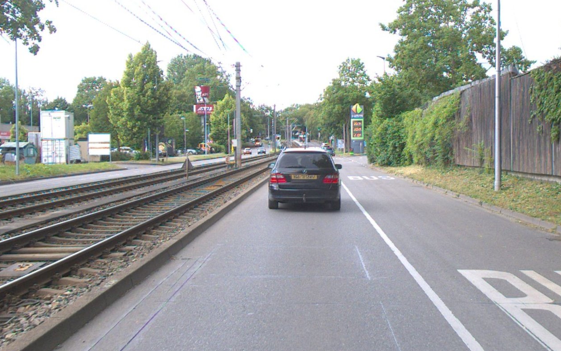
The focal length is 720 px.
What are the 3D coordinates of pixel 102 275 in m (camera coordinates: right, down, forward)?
(-2.00, 1.07, 8.34)

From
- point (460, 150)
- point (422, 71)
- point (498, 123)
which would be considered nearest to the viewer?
point (498, 123)

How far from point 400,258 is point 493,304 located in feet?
9.75

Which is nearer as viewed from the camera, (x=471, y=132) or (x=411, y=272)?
(x=411, y=272)

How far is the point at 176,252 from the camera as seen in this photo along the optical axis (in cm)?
1029

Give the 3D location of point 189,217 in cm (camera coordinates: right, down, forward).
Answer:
(-191, 83, 1536)

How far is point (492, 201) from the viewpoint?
1865 centimetres

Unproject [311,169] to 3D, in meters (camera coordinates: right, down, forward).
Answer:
(0.72, -0.14, 16.55)

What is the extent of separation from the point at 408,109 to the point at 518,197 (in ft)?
104

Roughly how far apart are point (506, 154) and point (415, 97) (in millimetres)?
24939

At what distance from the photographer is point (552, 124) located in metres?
18.8

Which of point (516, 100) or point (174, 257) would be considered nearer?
point (174, 257)

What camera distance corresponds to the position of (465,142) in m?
29.3

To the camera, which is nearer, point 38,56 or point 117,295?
point 117,295

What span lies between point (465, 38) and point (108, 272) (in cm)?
4268

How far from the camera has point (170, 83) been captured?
77.7 m

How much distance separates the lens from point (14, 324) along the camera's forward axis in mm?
6053

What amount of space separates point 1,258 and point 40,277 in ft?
8.53

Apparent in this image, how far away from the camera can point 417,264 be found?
31.1 feet

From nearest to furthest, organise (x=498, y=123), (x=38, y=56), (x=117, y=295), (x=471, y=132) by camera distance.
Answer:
(x=117, y=295) → (x=498, y=123) → (x=471, y=132) → (x=38, y=56)

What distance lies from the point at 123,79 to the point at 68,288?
229 ft

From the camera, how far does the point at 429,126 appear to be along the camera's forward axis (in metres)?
34.6

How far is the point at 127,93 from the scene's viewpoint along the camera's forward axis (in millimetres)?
73514
